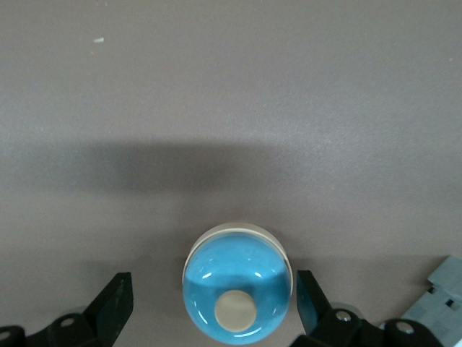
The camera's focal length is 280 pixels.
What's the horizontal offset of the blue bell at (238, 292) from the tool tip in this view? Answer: Right: 0.013m
